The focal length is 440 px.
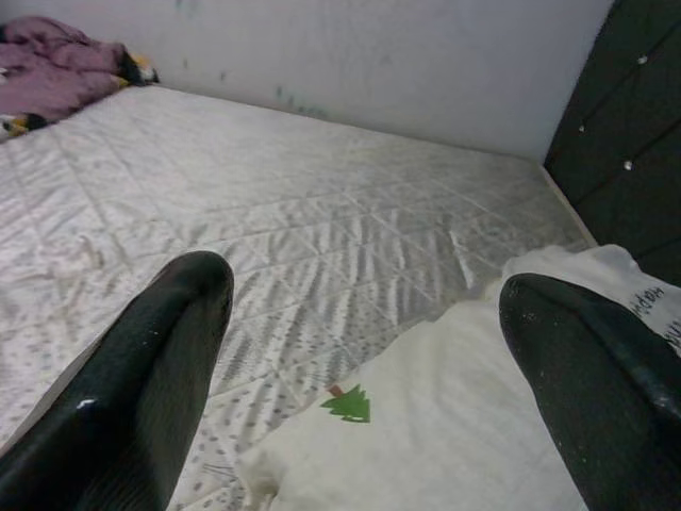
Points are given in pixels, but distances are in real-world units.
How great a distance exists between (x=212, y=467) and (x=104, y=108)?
1090 millimetres

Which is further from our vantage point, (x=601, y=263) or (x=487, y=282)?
(x=487, y=282)

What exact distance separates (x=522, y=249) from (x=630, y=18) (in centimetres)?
61.9

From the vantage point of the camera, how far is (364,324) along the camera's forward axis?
0.63 metres

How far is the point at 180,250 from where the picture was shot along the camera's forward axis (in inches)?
27.54

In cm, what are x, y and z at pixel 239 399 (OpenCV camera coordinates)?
(-12.0, 16.7, 49.2)

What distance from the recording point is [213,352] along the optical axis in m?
0.09

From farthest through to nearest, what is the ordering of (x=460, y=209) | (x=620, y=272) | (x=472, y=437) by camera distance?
(x=460, y=209)
(x=620, y=272)
(x=472, y=437)

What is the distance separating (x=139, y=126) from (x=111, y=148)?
6.33 inches

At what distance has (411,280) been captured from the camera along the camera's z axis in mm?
734

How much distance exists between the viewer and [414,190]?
1.03 m

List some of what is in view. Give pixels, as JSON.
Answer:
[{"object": "pale wall", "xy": [371, 53]}]

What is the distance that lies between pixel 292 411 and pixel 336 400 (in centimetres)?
13.4

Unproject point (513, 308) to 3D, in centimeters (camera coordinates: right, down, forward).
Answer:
(3.9, 1.3, 9.9)

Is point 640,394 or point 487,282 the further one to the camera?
point 487,282

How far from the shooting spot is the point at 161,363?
0.06 metres

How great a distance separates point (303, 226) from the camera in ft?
2.70

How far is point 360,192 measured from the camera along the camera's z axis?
976mm
